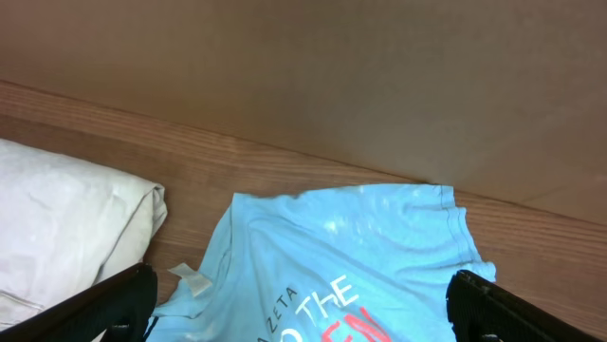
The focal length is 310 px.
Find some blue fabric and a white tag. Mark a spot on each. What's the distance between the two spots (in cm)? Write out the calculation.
Blue fabric: pixel (332, 261), depth ≈ 40.6 cm
White tag: pixel (196, 281), depth ≈ 37.3 cm
Offset in the image plane ≈ 16.8 cm
Depth offset = 40.6 - 37.3 = 3.3 cm
Total distance = √(offset in the image plane² + depth offset²) = √(16.8² + 3.3²) = 17.1 cm
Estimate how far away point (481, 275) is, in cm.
42.2
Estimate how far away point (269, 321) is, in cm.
36.5
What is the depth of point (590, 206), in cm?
41.8
